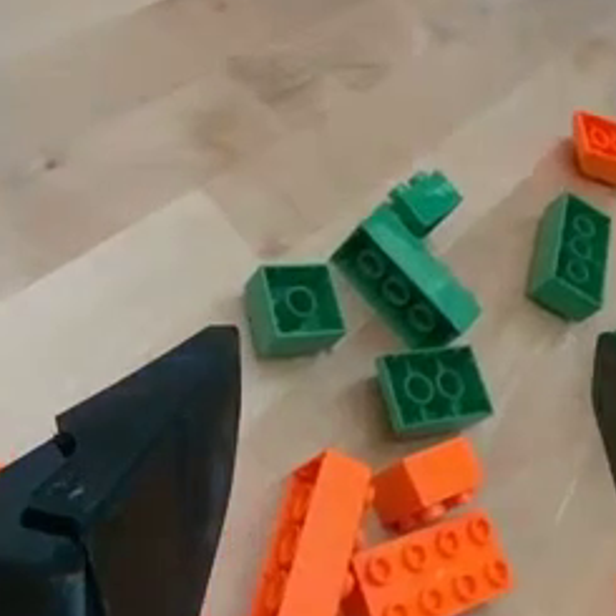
1. If the image is rotated 180 degrees, which side of the green brick at (574, 227) does the orange brick at (436, 574) end up on: right or left?
Right.
2. Scanning the image left to right, which of the orange brick at (436, 574) or the green brick at (574, 227) would the arm reach last?
The green brick.
3. Suppose scene points in front of the lens get negative z values. Which object's z is the maximum of the two, the green brick at (574, 227) or the orange brick at (436, 574)?
The orange brick.
